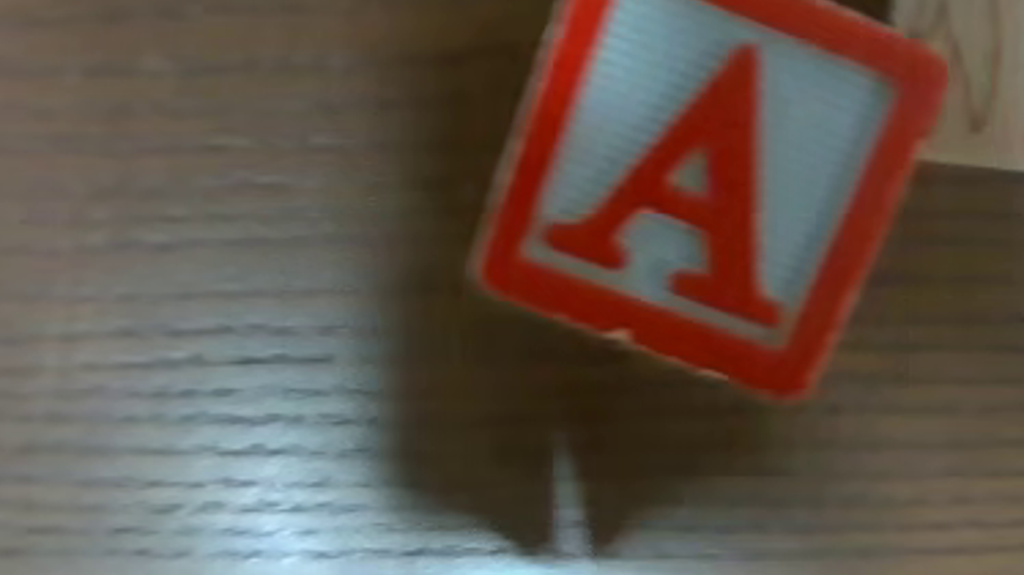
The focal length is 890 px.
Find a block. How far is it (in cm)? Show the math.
Pixel: (726, 119)
Opposite edges: (529, 94), (882, 235)
Span in the image = sqrt((882 - 529)^2 + (235 - 94)^2) = 380 px
Real span: about 3.0 cm
Distance from the camera = focal length * real span / span in the image = 890 * 3.0 / 380 = 7.0 cm
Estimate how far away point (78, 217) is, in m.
0.10
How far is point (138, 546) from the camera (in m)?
0.11
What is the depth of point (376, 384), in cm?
10.3
